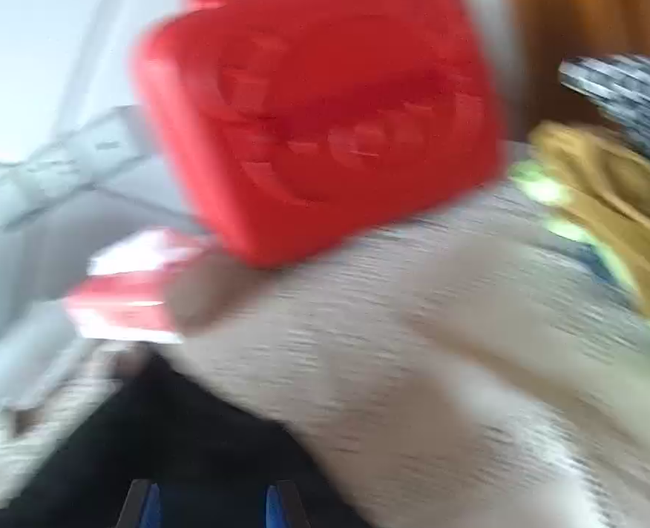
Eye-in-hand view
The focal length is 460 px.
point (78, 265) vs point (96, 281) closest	Point (96, 281)
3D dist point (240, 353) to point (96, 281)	17.2 cm
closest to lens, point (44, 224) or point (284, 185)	Point (284, 185)
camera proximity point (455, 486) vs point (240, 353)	Point (455, 486)
